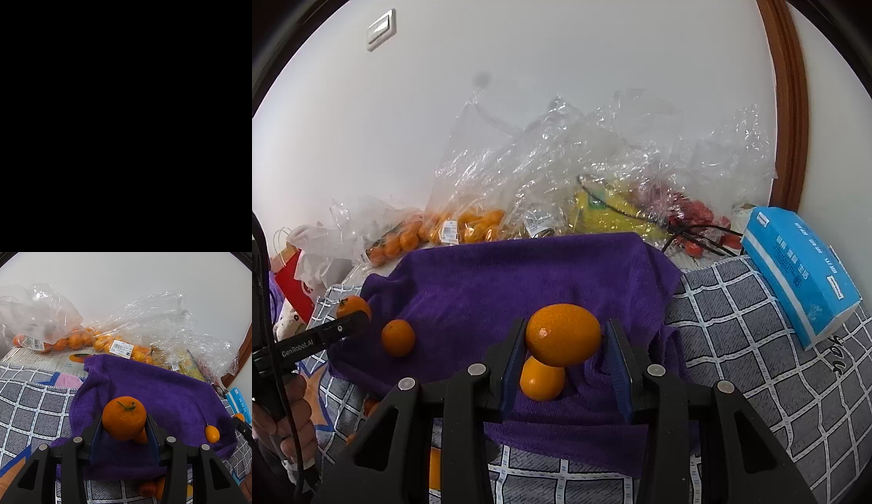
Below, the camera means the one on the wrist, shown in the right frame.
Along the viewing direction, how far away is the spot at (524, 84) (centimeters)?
About 30.1 centimeters
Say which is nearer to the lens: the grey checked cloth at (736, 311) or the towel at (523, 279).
The grey checked cloth
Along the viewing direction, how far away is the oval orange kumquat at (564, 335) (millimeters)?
About 103 millimeters
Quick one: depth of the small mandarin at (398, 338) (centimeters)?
About 18.7 centimeters
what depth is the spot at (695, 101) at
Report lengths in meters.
About 0.292 meters
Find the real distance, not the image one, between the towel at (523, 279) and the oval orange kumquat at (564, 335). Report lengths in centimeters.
About 17.5 centimeters
